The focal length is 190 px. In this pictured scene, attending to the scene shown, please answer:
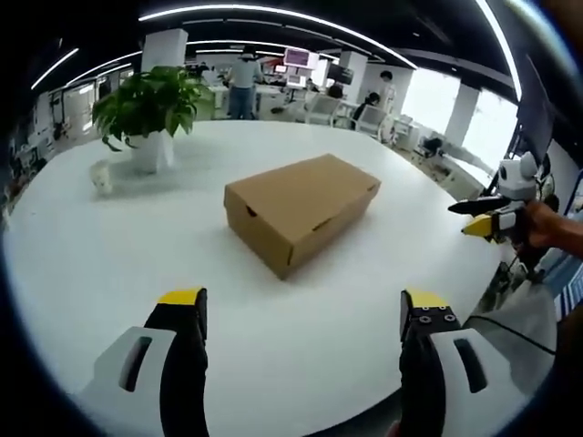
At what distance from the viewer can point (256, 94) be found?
2.605 m

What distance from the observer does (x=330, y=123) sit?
8.989 feet

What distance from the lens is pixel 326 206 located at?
0.298 meters

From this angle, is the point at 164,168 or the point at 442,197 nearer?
the point at 164,168

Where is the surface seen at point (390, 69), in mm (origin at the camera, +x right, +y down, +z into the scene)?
(2983, -4701, 4556)

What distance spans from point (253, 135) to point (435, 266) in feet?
2.645

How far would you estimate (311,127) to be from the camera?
1.035 metres

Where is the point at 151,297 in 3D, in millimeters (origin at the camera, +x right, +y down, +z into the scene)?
(-218, 125, 202)

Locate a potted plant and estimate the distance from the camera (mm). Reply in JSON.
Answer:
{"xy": [150, 114], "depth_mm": 310}

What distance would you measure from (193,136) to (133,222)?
534 mm

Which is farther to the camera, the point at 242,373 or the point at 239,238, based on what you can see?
the point at 239,238

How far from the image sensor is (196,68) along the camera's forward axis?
3780 millimetres

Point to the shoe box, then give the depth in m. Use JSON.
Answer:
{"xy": [301, 209], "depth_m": 0.280}

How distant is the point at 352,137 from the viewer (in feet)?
3.524

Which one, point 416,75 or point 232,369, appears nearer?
point 232,369

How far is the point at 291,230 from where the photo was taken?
244 millimetres

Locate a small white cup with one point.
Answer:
[101,175]

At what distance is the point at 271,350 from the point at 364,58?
24.567ft

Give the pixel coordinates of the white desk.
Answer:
(109,264)

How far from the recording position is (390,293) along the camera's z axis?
0.952 ft

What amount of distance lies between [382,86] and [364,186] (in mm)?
3796
